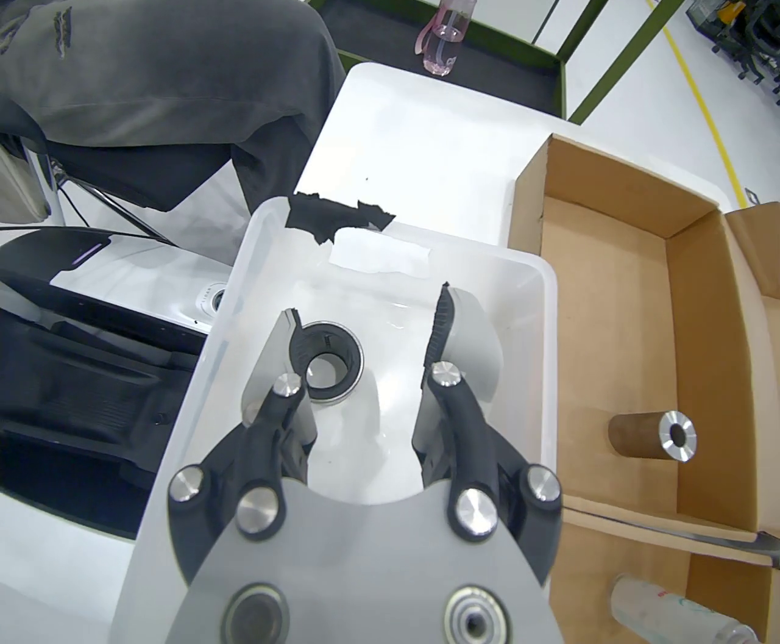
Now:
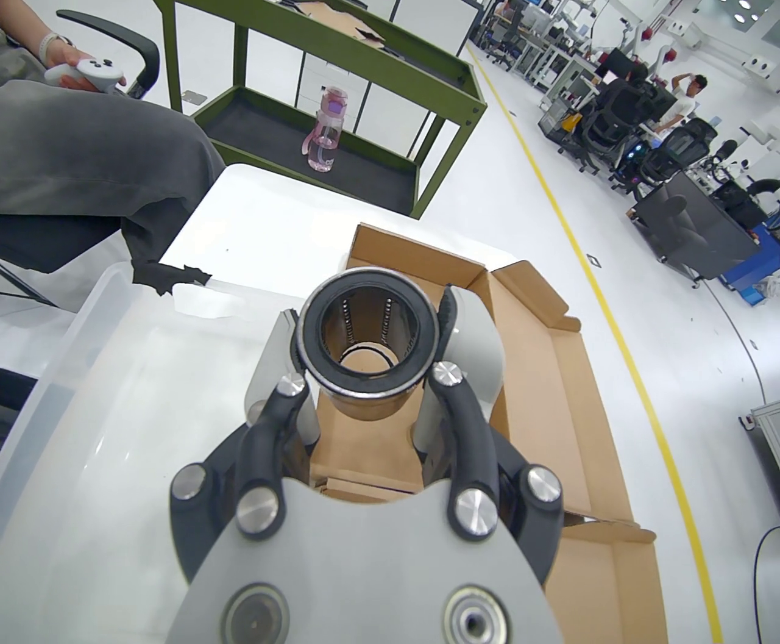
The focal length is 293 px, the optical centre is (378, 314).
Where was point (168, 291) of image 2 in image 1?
[330, 238]
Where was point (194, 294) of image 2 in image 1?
[363, 241]
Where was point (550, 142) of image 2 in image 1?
[702, 37]
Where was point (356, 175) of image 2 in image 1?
[481, 79]
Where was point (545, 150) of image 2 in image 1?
[696, 48]
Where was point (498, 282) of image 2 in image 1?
[730, 230]
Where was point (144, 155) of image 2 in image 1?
[257, 59]
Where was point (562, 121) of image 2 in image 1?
[719, 10]
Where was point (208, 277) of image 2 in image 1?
[390, 218]
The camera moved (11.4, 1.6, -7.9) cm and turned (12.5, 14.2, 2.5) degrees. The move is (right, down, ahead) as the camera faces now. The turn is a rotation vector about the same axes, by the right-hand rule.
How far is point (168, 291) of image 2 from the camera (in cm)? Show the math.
Match in image 1: (330, 238)
Lens distortion: small
With the camera's turn undone = (330, 238) rotated by (-12.5, -14.2, -2.5) degrees = (251, 305)
Disparity in x = 251 − 168 = 83 px
Pixels from centre = 251 − 378 = -127 px
Depth = (focal length × move right − pixels from centre × move ahead) ÷ disparity = (293 × 11.4 − (-127) × (-7.9)) ÷ 83 = (3340.2 − 1003.3) ÷ 83 = 2336.9 ÷ 83 = 28.2 cm
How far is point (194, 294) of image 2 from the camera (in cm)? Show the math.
Match in image 1: (363, 241)
Lens distortion: small
With the camera's turn undone = (363, 241) rotated by (-12.5, -14.2, -2.5) degrees = (287, 307)
Disparity in x = 287 − 194 = 93 px
Pixels from centre = 287 − 378 = -91 px
Depth = (focal length × move right − pixels from centre × move ahead) ÷ disparity = (293 × 11.4 − (-91) × (-7.9)) ÷ 93 = (3340.2 − 718.9) ÷ 93 = 2621.3 ÷ 93 = 28.2 cm
